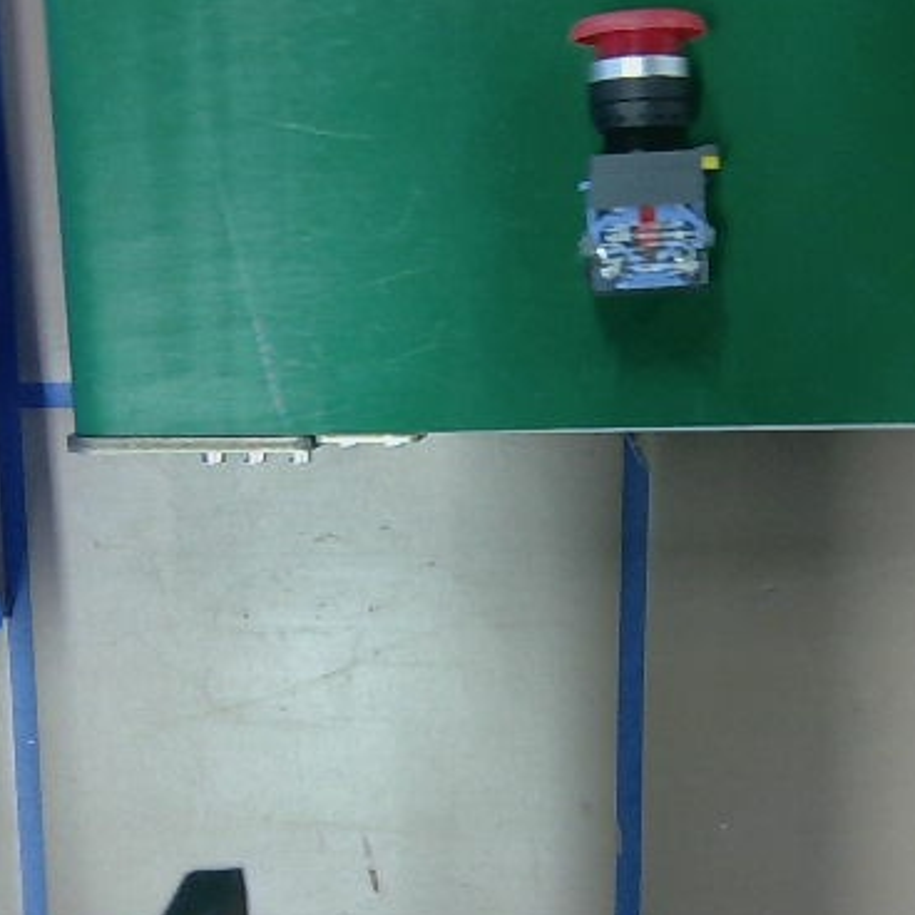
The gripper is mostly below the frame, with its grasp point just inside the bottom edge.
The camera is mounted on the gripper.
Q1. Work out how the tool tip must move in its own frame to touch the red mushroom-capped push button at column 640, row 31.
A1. 0.021 m right, 0.167 m up, 0.200 m forward

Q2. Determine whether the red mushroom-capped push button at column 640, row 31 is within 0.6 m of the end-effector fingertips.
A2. Yep

